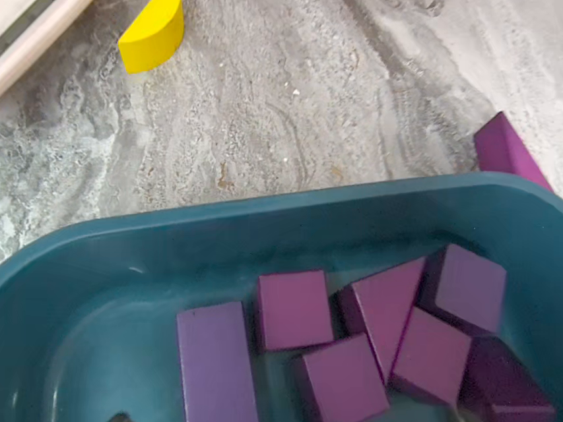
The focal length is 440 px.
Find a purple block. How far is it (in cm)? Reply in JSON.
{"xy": [222, 421], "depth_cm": 17.9}
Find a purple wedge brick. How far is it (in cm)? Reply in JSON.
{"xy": [503, 397], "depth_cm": 19.1}
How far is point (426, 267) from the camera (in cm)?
21.2
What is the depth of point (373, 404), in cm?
18.0
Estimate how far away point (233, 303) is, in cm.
19.5
